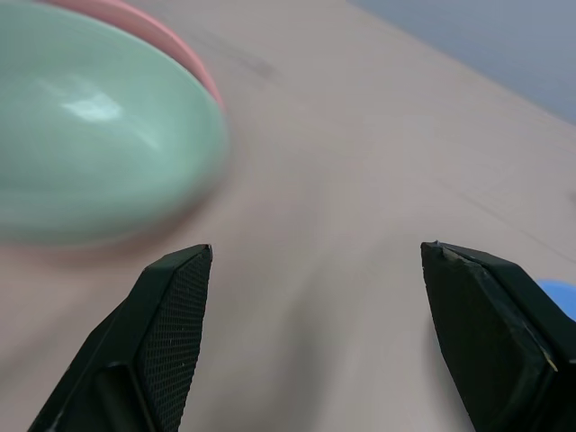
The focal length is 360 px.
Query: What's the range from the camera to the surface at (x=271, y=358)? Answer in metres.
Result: 0.174 metres
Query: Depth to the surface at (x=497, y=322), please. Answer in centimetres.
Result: 6.4 centimetres
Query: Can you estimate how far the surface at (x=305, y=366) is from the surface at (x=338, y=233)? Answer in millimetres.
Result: 96 millimetres
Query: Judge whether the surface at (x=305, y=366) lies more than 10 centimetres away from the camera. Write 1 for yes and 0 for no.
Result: 1
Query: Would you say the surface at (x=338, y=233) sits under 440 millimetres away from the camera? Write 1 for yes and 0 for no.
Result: 1
